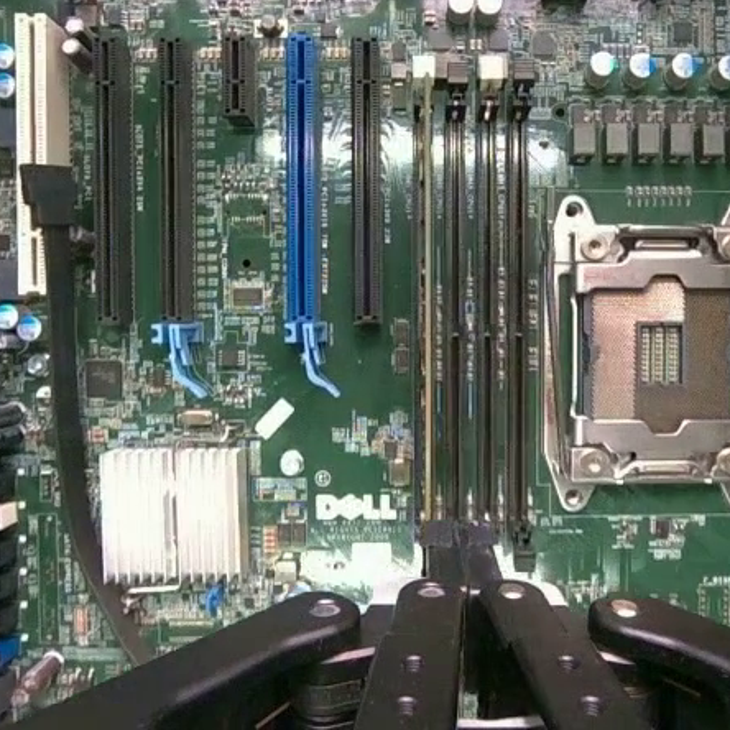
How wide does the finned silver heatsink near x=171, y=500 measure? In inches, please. 1.8 inches
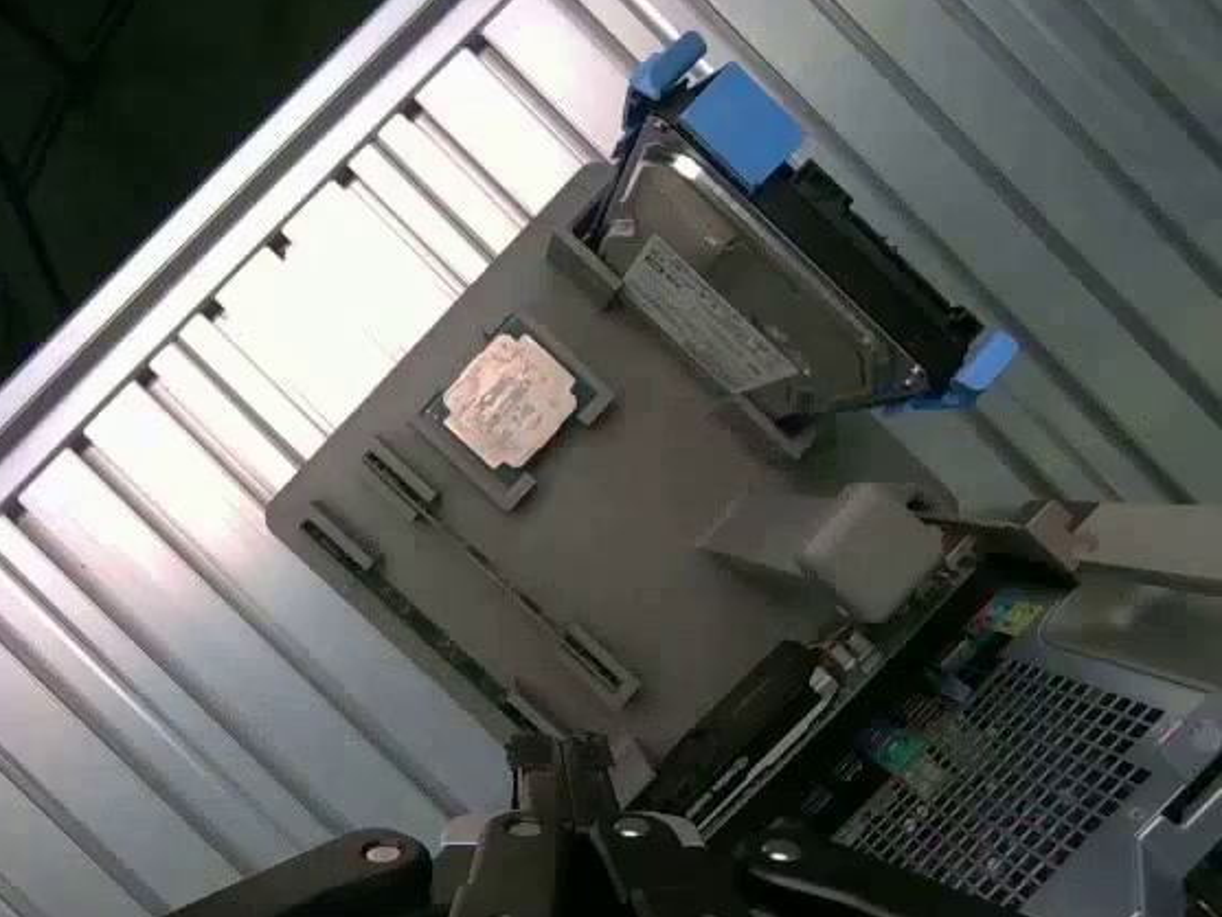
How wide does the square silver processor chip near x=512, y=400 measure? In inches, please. 2.0 inches
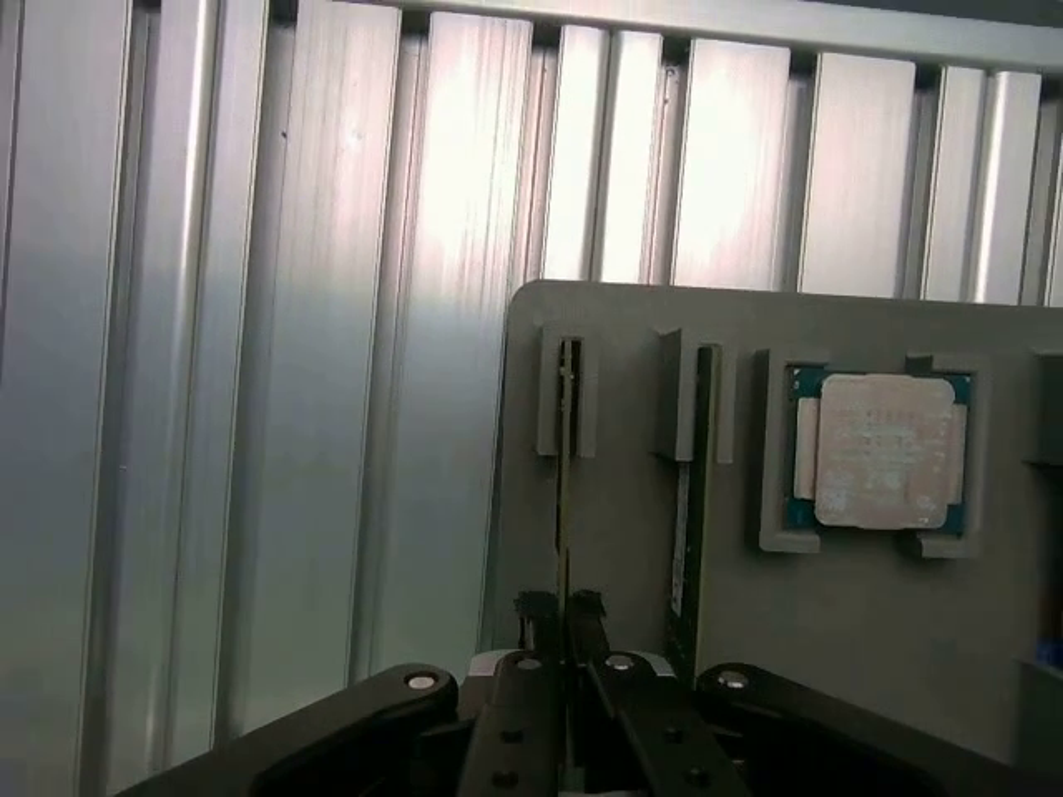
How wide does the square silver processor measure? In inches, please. 1.9 inches
